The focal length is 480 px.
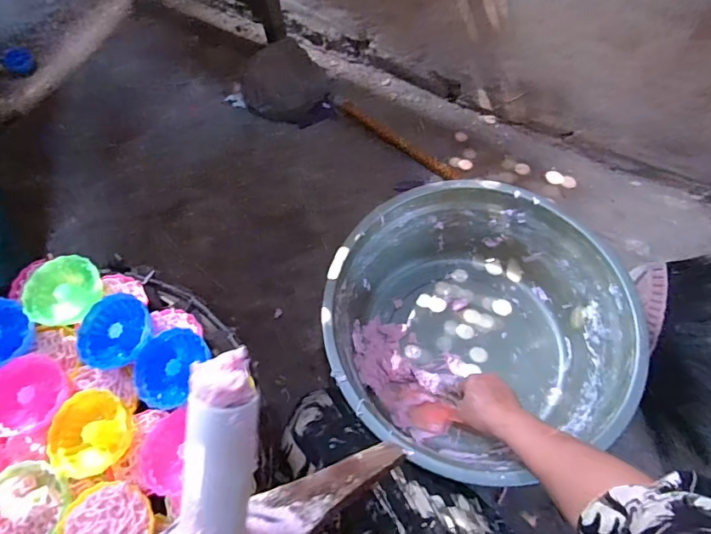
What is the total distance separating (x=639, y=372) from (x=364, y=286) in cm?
39.5

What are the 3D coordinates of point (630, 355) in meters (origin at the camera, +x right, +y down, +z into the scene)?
(0.355, 0.115, 0.615)

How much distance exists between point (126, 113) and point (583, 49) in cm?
92.5

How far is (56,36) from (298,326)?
99.8cm

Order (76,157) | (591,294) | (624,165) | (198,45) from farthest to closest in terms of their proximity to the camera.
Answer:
1. (198,45)
2. (76,157)
3. (624,165)
4. (591,294)

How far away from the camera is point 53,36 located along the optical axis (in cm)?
116.8

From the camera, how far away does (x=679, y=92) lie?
725mm

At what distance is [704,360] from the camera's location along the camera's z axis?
738 mm

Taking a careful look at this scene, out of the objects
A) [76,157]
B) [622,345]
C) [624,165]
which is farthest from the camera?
[76,157]

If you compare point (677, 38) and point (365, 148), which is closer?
point (677, 38)

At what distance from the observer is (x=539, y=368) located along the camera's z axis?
767 mm

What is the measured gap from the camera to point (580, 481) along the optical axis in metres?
0.44

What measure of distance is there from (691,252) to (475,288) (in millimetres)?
387

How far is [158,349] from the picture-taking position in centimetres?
38.0

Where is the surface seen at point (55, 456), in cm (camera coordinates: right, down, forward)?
(-22.1, 13.9, 35.1)

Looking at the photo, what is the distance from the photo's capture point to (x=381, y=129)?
0.97 metres

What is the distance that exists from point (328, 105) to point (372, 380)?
581 mm

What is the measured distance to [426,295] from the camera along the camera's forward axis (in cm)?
83.2

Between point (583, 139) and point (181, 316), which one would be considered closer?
point (181, 316)

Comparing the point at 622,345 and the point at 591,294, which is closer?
the point at 622,345

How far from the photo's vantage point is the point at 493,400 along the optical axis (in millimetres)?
583

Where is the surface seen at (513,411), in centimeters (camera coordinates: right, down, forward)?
(18.5, 16.9, 55.8)

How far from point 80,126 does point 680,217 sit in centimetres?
120.9
